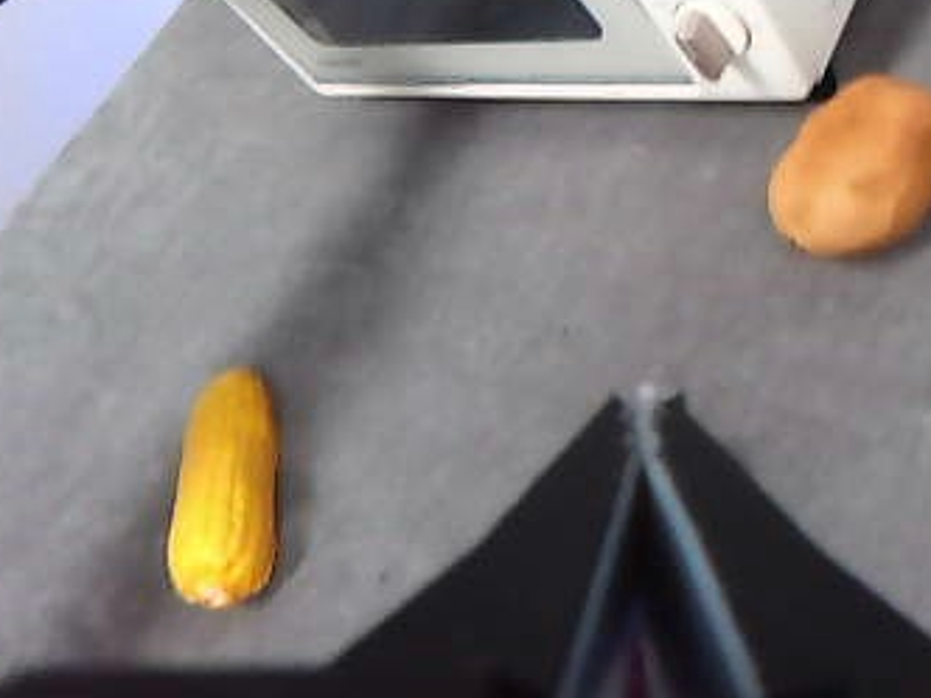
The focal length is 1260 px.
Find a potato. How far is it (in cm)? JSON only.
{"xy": [851, 186], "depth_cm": 51.3}
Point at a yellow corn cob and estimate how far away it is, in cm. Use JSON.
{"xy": [222, 522], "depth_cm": 58.5}
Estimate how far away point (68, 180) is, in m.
0.940
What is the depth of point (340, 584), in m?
0.577
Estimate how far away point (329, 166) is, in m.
0.791
